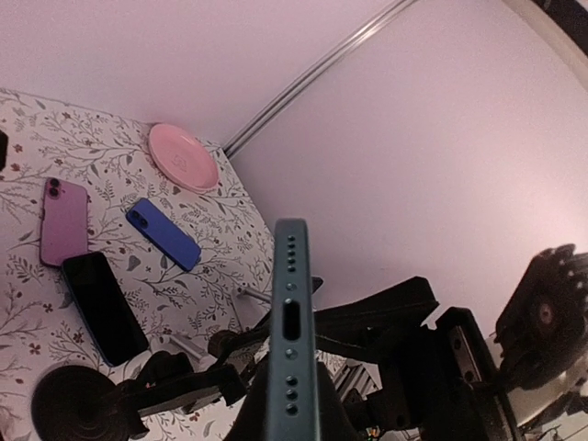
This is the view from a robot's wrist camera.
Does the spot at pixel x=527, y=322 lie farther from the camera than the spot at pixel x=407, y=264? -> No.
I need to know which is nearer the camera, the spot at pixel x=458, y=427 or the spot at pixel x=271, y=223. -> The spot at pixel x=458, y=427.
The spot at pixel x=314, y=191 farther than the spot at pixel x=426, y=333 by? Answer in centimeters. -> About 66.6 cm.
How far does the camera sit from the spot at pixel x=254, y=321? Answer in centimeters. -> About 55.6 cm.
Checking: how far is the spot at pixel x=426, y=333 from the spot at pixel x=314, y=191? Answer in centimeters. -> About 68.0 cm.
